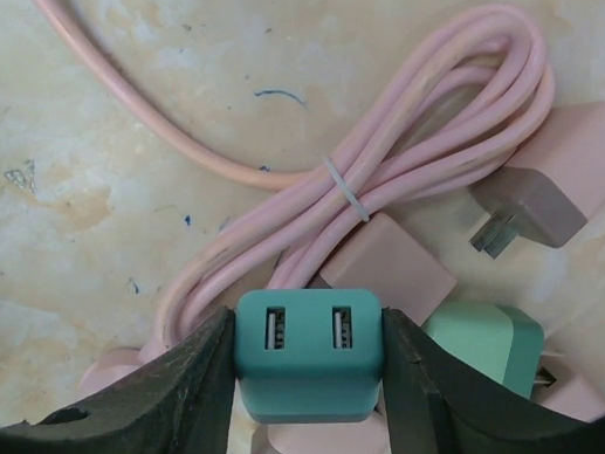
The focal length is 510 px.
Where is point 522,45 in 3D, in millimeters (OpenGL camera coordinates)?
(76, 63, -173)

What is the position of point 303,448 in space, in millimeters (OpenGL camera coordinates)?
(1, -83, -186)

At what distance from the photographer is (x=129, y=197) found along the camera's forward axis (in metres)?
0.195

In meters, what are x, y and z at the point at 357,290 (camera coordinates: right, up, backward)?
(0.015, -0.017, -0.135)

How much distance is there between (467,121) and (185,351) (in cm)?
12.5

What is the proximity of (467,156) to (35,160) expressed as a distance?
0.511 feet

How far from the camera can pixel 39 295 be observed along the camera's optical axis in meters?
0.200

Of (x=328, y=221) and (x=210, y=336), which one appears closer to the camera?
(x=210, y=336)

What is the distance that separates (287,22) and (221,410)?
0.451 ft

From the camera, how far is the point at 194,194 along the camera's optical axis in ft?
0.642

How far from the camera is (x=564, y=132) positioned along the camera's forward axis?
16.2cm

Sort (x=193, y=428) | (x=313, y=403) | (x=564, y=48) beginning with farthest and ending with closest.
(x=564, y=48) > (x=313, y=403) > (x=193, y=428)

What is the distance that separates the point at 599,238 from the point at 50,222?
0.220m

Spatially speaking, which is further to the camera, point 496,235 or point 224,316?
point 496,235

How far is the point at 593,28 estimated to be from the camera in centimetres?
19.0

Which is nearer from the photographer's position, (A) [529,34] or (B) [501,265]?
(A) [529,34]

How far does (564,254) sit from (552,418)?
0.155 metres

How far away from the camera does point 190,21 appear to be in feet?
0.605

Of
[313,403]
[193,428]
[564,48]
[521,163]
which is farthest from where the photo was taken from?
[564,48]

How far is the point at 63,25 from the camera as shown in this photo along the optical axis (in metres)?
0.177

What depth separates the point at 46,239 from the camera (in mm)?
197

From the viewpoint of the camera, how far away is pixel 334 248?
0.184 metres

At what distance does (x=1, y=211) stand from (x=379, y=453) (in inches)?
6.69
